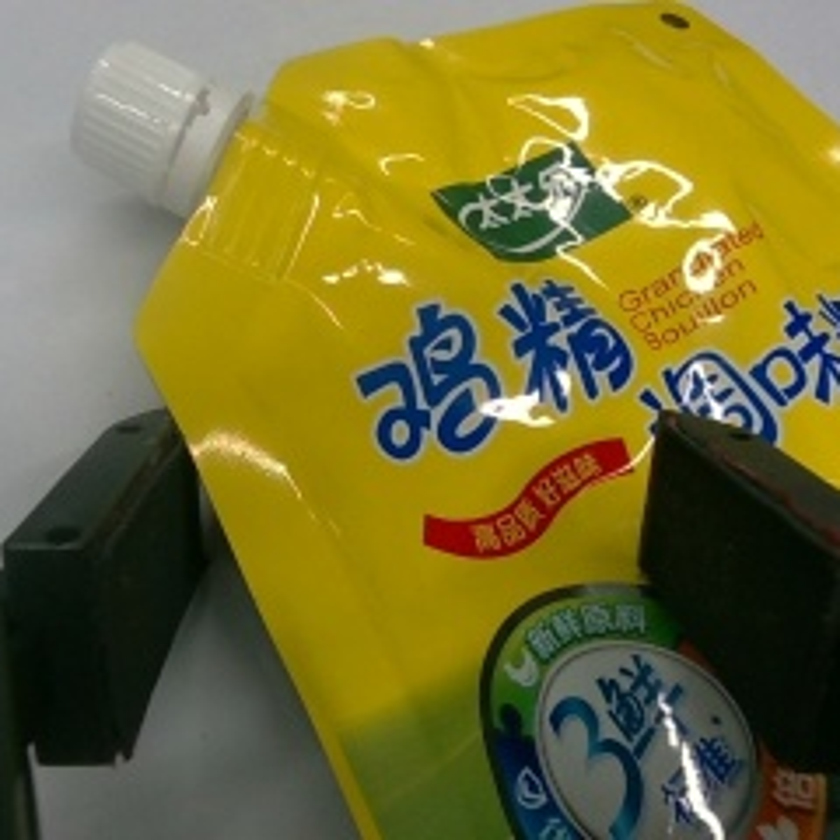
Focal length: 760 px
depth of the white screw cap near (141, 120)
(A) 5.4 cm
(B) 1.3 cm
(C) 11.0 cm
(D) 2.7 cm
(C) 11.0 cm
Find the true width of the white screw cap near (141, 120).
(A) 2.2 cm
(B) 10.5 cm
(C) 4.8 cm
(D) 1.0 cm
(A) 2.2 cm
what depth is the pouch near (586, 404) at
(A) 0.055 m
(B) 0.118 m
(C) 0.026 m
(B) 0.118 m
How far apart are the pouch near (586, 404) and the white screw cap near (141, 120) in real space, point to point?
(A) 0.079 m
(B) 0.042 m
(A) 0.079 m
